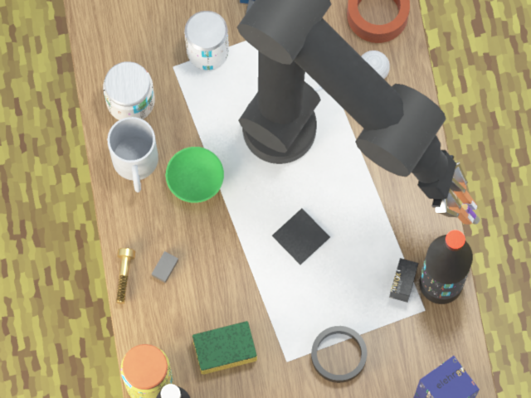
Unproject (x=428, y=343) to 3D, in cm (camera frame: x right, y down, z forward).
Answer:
(27.8, 24.7, 369.8)

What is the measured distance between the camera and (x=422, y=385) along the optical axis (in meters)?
3.477

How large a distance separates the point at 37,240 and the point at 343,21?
3.519 feet

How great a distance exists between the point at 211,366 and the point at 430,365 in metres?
0.374

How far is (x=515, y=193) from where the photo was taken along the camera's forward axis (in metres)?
4.652

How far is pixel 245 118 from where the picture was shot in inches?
143.96

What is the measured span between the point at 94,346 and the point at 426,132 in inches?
56.66

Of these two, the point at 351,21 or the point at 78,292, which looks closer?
the point at 351,21

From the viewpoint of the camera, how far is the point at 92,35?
12.630 feet

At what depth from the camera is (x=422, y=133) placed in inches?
130.83

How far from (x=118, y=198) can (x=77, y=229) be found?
2.887ft

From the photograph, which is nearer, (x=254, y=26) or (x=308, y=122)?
(x=254, y=26)

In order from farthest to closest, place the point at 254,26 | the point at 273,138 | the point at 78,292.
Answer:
the point at 78,292 > the point at 273,138 > the point at 254,26

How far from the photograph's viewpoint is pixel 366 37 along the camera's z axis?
3.829m

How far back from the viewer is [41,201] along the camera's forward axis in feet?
15.259

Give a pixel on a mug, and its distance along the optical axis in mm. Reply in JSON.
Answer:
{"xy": [133, 149], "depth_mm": 3788}

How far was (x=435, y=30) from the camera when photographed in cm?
475.2

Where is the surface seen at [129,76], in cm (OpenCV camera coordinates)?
(-23.5, -21.0, 372.5)

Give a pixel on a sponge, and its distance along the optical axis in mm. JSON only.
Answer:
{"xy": [225, 347], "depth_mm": 3656}
